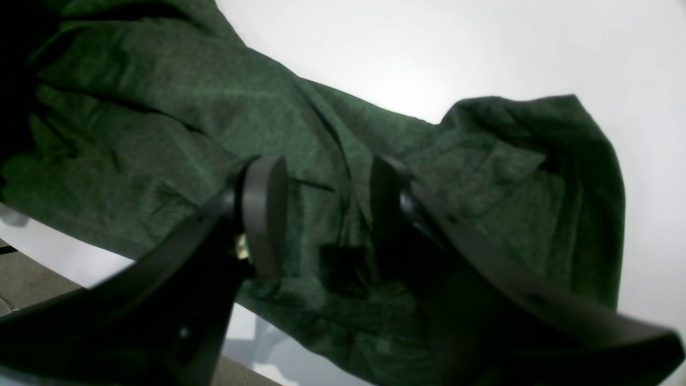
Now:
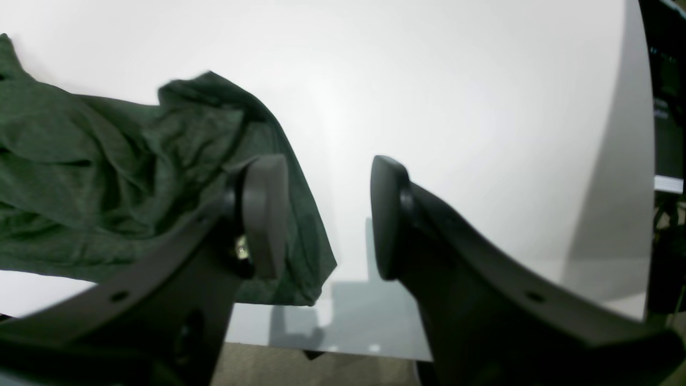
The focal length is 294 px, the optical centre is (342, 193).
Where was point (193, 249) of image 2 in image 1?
on the gripper
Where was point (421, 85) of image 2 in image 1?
out of view
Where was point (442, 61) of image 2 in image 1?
out of view
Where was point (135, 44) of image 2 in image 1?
[355, 15]
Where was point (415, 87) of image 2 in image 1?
out of view
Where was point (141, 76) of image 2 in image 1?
[353, 59]
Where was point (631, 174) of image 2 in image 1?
out of view
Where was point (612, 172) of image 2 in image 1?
out of view
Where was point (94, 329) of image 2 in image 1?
on the gripper
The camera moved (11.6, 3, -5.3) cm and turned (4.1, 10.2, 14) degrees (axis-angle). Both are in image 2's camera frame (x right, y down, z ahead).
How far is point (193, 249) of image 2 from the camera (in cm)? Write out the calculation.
Match in image 1: it moves with the camera, so can't triangulate
Depth by eye ~ 7.0 cm
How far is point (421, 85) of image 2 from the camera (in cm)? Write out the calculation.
Match in image 1: out of view, so can't triangulate
Depth by eye ~ 24.0 cm
